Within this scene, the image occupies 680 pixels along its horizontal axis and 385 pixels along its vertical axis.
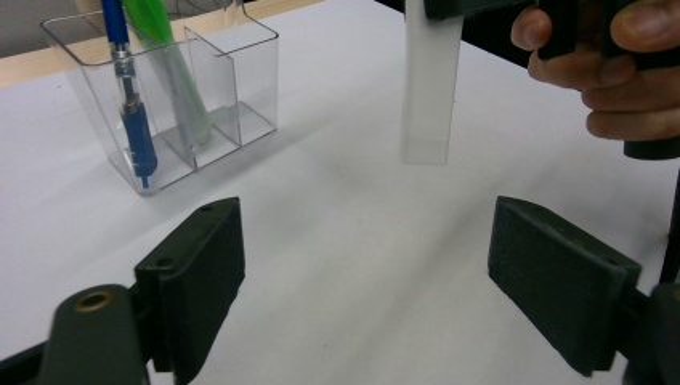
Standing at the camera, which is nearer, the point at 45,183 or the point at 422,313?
the point at 422,313

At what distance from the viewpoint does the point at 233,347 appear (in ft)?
0.610

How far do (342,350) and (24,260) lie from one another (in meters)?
0.193

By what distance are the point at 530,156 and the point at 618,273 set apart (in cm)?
30.8

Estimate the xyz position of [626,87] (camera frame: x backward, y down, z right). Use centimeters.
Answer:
(-15.8, -4.8, 13.2)

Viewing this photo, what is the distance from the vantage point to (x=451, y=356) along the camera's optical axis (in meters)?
0.198

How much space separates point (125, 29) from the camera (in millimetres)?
213

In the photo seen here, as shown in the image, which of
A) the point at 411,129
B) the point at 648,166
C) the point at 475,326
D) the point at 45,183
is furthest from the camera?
the point at 648,166

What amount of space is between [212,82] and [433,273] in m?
0.195

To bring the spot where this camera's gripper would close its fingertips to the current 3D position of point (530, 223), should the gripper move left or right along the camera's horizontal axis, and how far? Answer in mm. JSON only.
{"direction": "right", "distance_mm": 35}

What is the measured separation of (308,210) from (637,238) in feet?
0.883

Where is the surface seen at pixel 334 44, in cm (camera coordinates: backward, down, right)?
(-44.3, -18.9, -0.5)

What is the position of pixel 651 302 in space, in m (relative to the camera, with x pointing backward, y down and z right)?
(-0.062, 0.020, 0.056)

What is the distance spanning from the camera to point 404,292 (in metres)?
0.221

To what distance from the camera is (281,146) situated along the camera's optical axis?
0.299 m

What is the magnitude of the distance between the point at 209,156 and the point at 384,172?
14.1cm

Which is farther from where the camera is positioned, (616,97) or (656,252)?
(656,252)

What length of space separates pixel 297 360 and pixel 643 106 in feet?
0.687

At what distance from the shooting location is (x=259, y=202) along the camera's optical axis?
25.5 cm

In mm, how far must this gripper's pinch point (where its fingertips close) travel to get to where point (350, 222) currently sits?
142

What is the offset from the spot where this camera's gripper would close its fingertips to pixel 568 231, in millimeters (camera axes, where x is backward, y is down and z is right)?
(36, 2, 40)

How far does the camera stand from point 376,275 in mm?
227

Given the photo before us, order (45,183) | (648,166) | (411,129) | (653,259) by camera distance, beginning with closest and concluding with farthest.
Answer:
(411,129), (45,183), (653,259), (648,166)

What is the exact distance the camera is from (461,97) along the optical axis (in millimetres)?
393

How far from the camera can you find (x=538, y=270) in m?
0.081

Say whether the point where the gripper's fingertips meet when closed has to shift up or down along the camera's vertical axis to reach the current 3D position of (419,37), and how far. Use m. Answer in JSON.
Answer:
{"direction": "up", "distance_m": 0.069}
